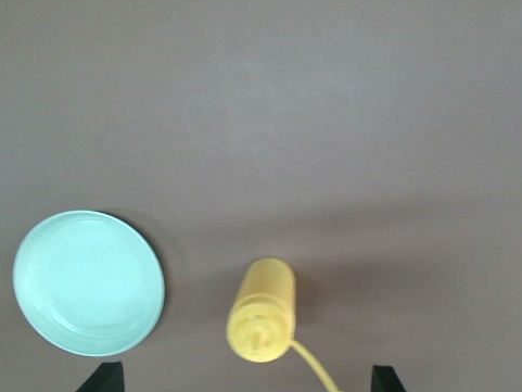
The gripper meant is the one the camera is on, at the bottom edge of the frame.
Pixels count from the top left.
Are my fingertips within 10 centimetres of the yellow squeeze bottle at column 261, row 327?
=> no
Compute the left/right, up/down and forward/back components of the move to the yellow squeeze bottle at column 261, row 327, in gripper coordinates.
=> left by 0.4 centimetres; down by 6.4 centimetres; forward by 21.9 centimetres
